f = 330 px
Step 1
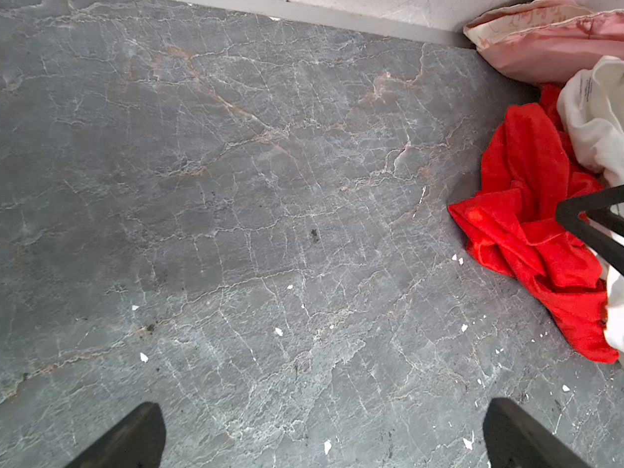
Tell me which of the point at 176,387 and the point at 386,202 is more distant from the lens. The point at 386,202 sits farther back.
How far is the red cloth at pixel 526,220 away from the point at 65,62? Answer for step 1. Best guess: 0.340 meters.
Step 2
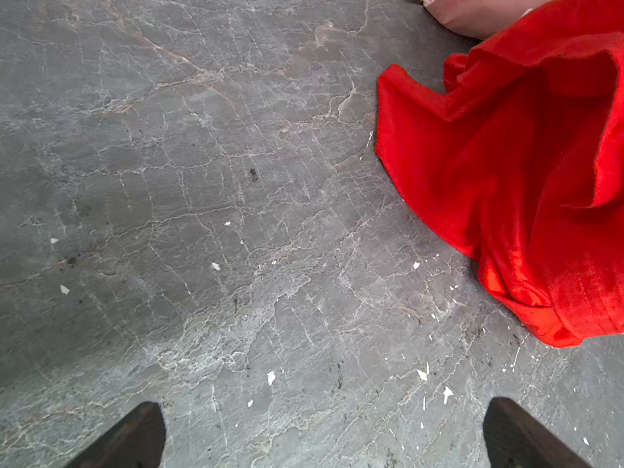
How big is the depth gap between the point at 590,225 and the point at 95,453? About 0.144 meters further away.
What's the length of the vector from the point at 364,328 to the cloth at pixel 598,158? Approximately 0.170 meters.
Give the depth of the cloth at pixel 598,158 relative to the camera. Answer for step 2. It's about 0.186 meters away.
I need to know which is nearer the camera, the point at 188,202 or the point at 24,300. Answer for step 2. The point at 24,300 sits closer.
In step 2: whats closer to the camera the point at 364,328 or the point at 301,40 Should be the point at 364,328.
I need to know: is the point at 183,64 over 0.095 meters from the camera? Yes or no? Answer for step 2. yes
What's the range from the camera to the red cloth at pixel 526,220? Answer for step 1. Roughly 0.271 meters.
